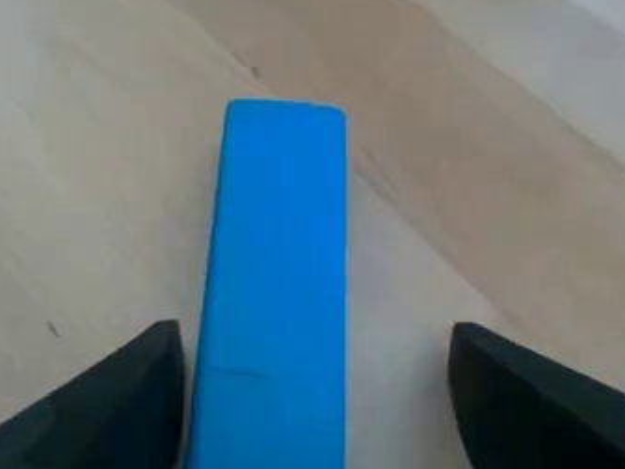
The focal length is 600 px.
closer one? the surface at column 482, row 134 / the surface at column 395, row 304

The surface at column 395, row 304.

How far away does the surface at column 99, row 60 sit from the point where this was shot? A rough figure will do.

0.14 metres.

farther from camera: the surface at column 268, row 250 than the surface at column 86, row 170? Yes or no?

No.

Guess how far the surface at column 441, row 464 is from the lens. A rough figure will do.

0.11 metres.

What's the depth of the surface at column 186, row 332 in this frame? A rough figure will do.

0.11 metres.

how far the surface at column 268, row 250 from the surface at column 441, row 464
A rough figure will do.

0.05 metres.

